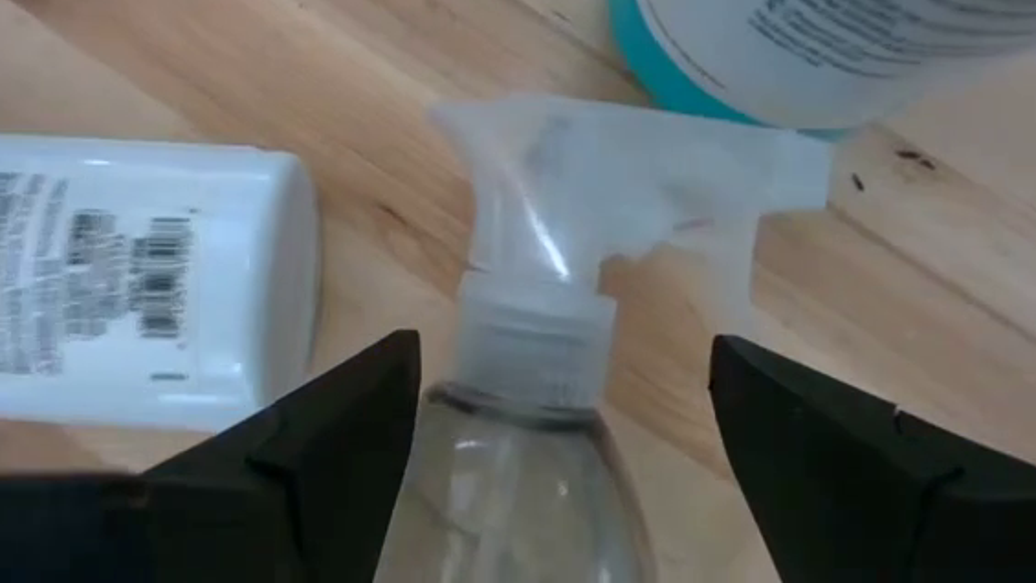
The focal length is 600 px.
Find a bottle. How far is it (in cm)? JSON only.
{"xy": [120, 253], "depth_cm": 12.5}
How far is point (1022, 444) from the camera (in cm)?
16.0
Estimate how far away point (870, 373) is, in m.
0.16
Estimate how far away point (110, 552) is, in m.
0.04
